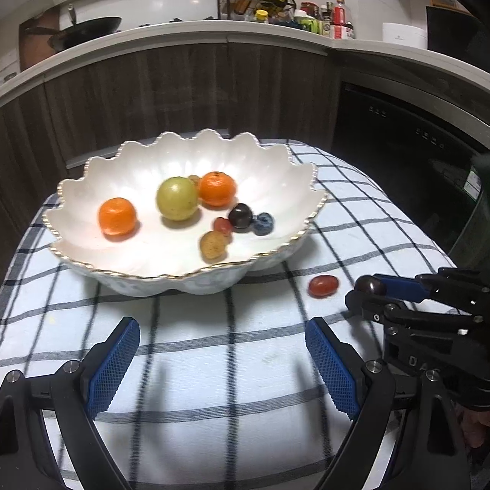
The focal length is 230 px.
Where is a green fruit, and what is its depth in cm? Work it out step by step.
Location: (178, 194)
Edge pixels: (176, 176), (176, 221)
Apparent size = 221 − 176 = 45 px
Actual size ≈ 4.6 cm
Distance = focal length × actual size / apparent size = 230 × 4.6 / 45 = 23.5 cm
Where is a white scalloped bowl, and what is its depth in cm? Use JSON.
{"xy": [161, 257], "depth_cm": 21.4}
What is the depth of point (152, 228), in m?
0.246
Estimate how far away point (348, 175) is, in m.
0.339
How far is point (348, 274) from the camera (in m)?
0.200
